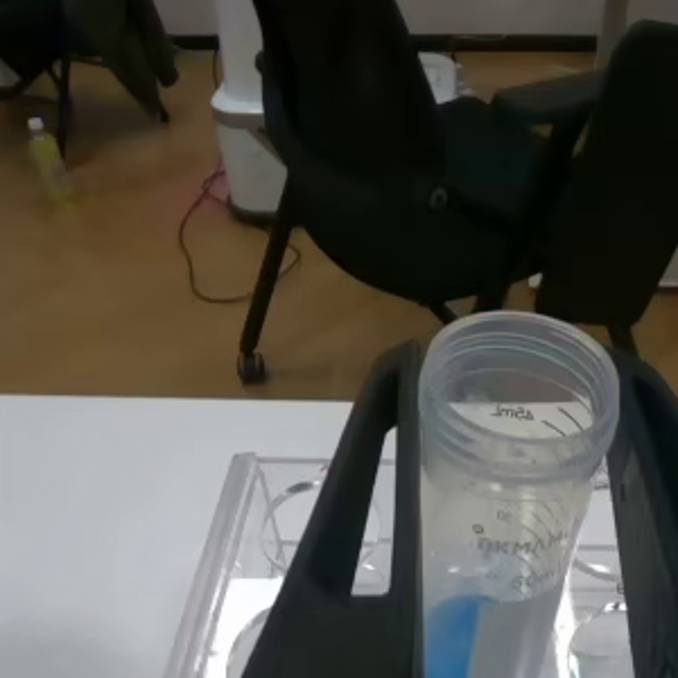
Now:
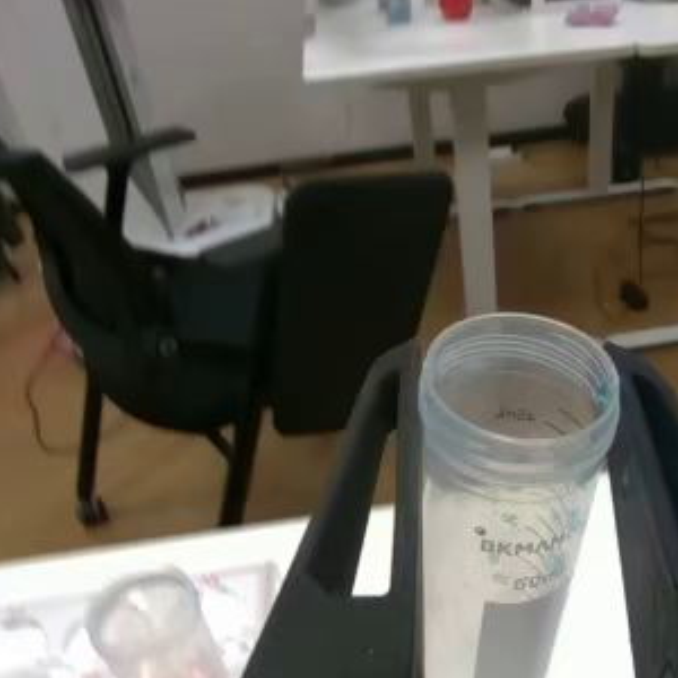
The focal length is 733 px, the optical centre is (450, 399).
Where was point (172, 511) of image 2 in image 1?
[333, 380]
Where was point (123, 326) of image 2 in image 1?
[382, 168]
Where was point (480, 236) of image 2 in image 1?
out of view
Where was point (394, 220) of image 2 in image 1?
out of view
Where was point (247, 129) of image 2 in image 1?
out of view
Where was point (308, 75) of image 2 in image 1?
out of view
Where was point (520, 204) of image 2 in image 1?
out of view
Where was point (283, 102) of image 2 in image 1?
out of view
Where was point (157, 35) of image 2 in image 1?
out of view
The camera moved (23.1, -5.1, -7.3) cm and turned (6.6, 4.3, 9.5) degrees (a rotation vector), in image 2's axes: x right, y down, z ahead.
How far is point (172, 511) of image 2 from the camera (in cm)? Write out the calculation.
Match in image 1: (333, 380)
Lens distortion: small
Without the rotation = (333, 380) rotated by (-6.6, -4.3, -9.5) degrees = (281, 489)
Shift in x = 281 - 172 = 109 px
Pixels from centre = 281 - 450 = -169 px
Depth = (focal length * move right - pixels from centre * move ahead) / shift = (733 * 23.1 - (-169) * (-7.3)) / 109 = (16932.3 - 1233.7) / 109 = 15698.6 / 109 = 144.0 cm
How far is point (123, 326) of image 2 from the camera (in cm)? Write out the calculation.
Match in image 1: (382, 168)
Lens distortion: small
Without the rotation = (382, 168) rotated by (-6.6, -4.3, -9.5) degrees = (299, 274)
Shift in x = 299 - 123 = 176 px
Pixels from centre = 299 - 450 = -151 px
Depth = (focal length * move right - pixels from centre * move ahead) / shift = (733 * 23.1 - (-151) * (-7.3)) / 176 = (16932.3 - 1102.3) / 176 = 15830 / 176 = 89.9 cm
